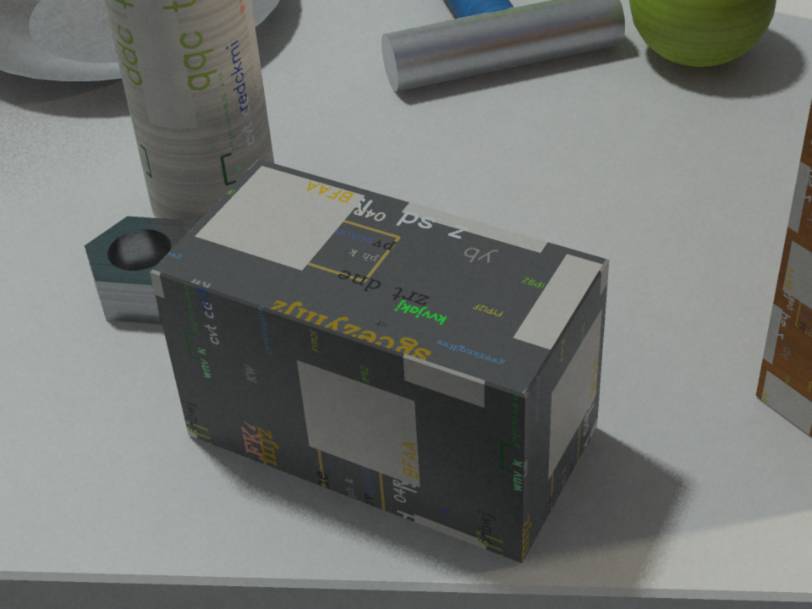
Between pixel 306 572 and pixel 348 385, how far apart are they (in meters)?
0.065

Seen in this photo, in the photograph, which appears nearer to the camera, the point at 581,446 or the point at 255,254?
the point at 255,254

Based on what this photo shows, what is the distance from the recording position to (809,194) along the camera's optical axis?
1.325 feet

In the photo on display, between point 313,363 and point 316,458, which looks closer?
point 313,363

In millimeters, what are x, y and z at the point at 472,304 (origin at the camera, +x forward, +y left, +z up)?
(399, -20, 0)

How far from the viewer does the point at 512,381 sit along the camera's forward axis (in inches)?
14.77

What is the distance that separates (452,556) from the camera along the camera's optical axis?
0.427 m

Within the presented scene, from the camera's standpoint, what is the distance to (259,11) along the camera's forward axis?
2.120 feet

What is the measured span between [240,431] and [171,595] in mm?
58

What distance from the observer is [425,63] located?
605 millimetres

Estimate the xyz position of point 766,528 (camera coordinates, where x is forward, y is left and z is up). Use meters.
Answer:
(0.430, -0.115, -0.071)

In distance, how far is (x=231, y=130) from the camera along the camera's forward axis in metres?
0.513

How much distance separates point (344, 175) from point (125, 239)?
10.2 cm

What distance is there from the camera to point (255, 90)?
51.6 cm

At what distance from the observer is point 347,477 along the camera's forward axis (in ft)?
1.440

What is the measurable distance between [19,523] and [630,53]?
1.167 feet
